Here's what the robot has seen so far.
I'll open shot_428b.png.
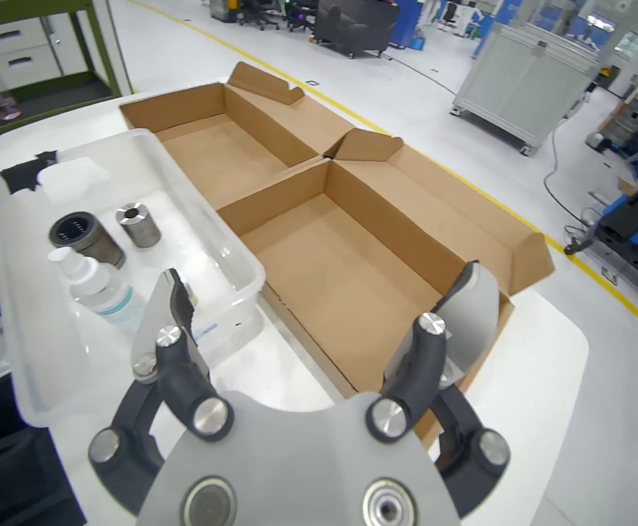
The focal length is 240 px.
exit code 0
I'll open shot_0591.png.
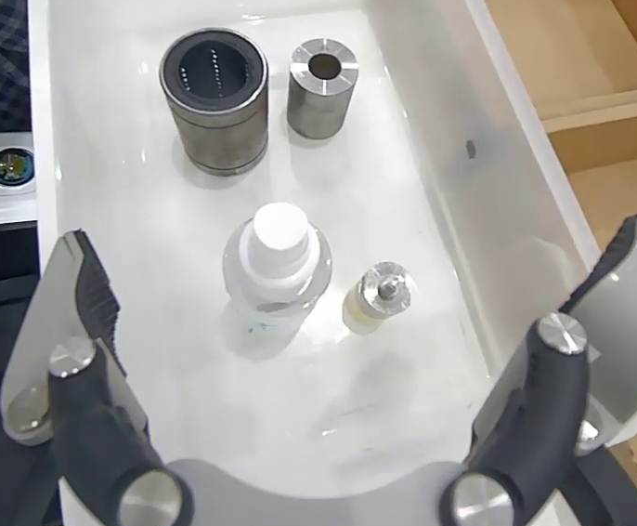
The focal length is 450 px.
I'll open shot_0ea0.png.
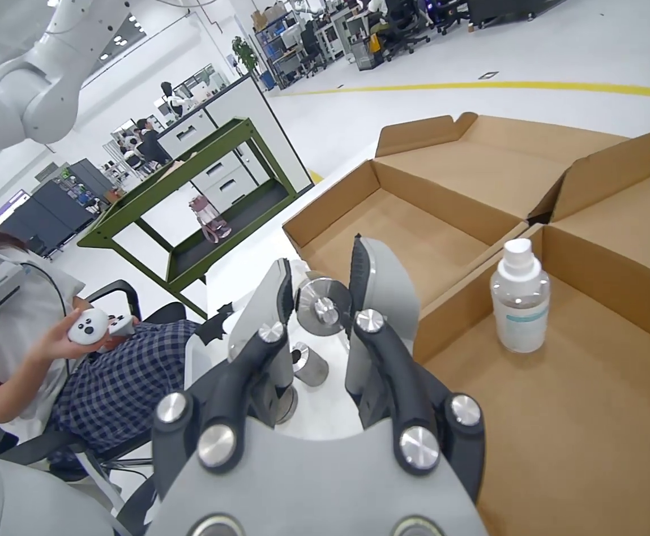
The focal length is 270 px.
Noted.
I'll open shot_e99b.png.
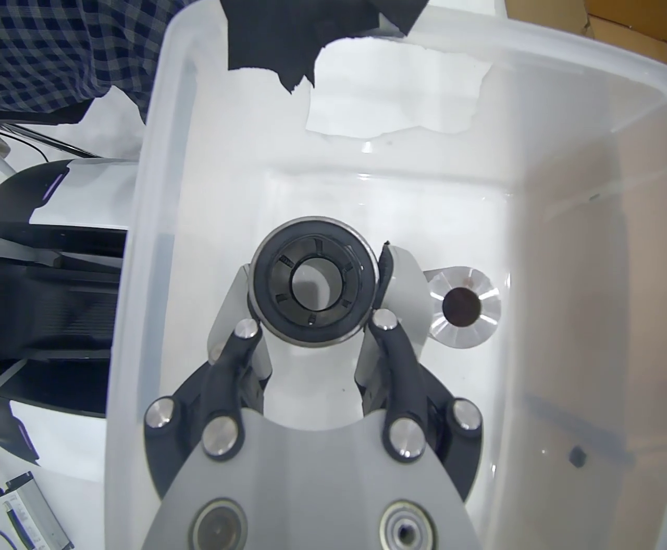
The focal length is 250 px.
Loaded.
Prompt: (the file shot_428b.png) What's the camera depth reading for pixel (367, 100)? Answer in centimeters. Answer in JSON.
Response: {"estimate_cm": 228.3}

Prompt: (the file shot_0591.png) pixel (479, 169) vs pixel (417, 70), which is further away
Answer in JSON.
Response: {"estimate": "pixel (417, 70)"}

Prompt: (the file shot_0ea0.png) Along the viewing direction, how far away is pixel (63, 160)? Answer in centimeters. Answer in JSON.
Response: {"estimate_cm": 462.2}

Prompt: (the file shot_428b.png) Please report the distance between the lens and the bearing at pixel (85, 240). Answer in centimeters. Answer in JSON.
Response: {"estimate_cm": 25.2}

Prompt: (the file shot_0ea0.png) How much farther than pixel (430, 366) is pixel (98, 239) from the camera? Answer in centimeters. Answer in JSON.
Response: {"estimate_cm": 58.4}

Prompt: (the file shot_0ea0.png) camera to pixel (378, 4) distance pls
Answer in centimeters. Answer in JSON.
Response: {"estimate_cm": 298.1}

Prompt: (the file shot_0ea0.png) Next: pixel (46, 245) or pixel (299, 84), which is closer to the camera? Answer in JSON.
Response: {"estimate": "pixel (46, 245)"}

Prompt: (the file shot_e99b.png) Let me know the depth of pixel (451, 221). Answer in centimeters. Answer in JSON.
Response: {"estimate_cm": 16.4}

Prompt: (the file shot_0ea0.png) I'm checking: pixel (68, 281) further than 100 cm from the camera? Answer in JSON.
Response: {"estimate": false}

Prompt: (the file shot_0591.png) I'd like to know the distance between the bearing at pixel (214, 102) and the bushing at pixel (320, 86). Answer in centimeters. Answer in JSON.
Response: {"estimate_cm": 5.9}

